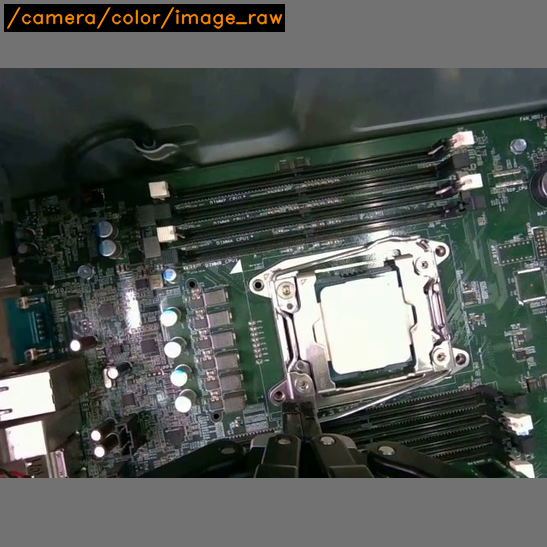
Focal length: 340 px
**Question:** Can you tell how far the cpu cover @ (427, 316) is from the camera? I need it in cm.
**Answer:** In this image, the depth of the cpu cover @ (427, 316) is roughly 16.5 centimeters.

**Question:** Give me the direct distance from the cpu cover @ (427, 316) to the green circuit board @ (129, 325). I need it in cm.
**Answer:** The segment joining the cpu cover @ (427, 316) and the green circuit board @ (129, 325) has a length of 14.6 centimeters.

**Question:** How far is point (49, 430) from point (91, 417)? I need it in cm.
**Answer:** In the real scene, point (49, 430) and point (91, 417) are separated by 2.5 centimeters, point to point.

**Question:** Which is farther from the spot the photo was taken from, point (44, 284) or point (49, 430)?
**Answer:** Of the pair point (44, 284) and point (49, 430), the one farther out is point (44, 284).

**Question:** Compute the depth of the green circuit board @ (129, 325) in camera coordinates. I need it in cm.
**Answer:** From where the picture was taken, the green circuit board @ (129, 325) is about 16.5 centimeters away.

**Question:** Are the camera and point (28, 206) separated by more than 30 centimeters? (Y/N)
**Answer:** N

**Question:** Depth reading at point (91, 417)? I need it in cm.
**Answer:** Along the camera's viewing axis, point (91, 417) is 16.4 centimeters out.

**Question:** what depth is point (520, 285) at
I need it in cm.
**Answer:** From the viewpoint of this photo, point (520, 285) is 17.4 centimeters away.

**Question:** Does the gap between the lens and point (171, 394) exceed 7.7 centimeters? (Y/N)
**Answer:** Y

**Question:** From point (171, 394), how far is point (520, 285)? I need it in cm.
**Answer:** Straight-line distance, point (171, 394) to point (520, 285): 18.6 centimeters.

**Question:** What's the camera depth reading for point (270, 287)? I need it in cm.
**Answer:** Point (270, 287) appears at a camera distance of 16.5 centimeters.

